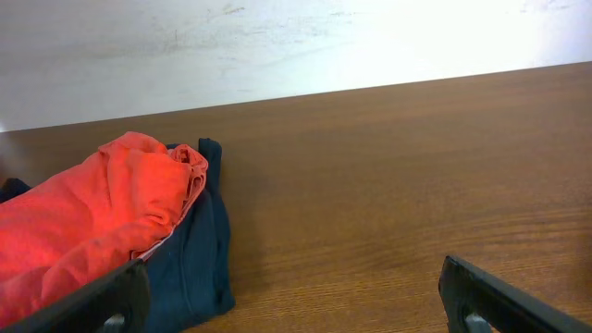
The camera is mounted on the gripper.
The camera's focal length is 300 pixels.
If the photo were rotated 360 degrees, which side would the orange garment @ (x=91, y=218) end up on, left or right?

left

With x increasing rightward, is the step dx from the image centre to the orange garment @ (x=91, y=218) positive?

no

